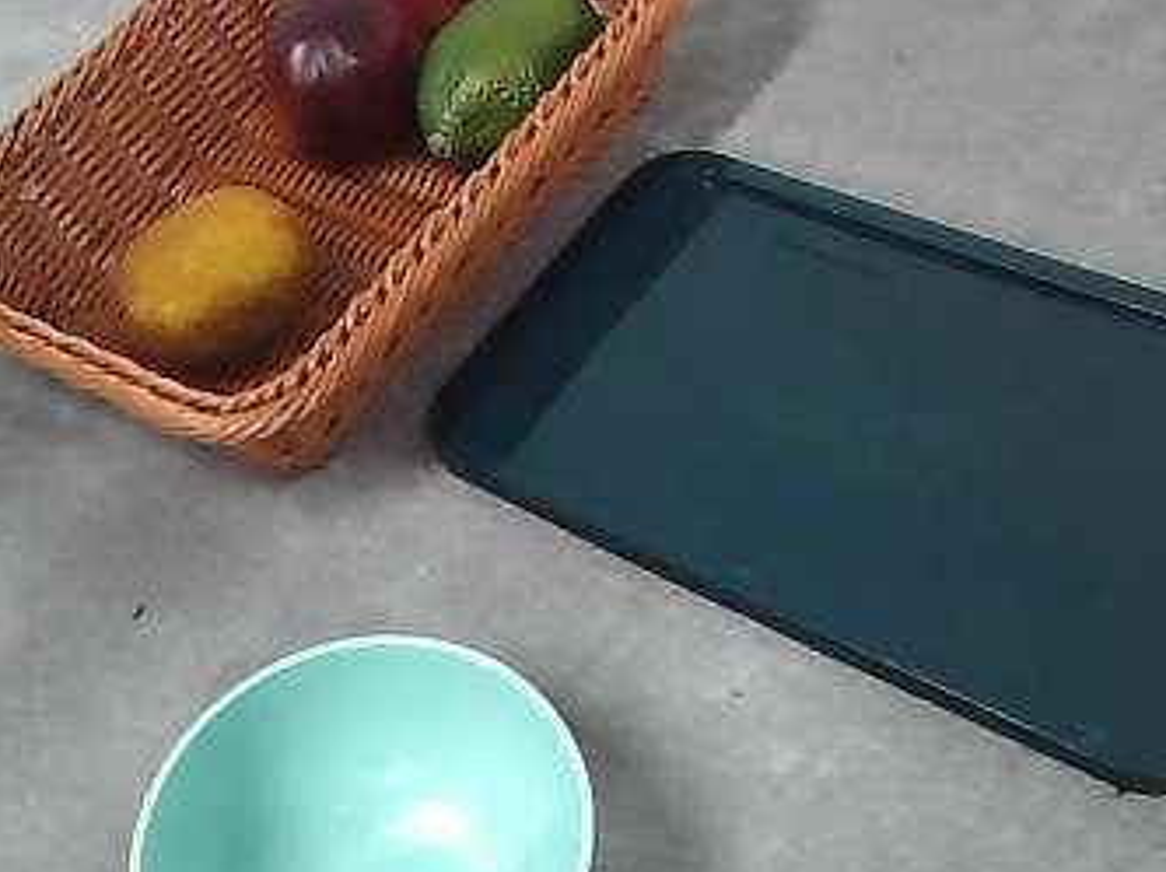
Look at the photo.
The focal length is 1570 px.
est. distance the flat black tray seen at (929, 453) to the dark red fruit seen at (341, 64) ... 0.25 m.
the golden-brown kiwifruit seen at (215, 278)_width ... 0.07 m.
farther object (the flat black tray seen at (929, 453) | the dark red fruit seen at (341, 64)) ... The dark red fruit.
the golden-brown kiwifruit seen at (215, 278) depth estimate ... 0.53 m.
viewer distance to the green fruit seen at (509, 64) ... 0.55 m.
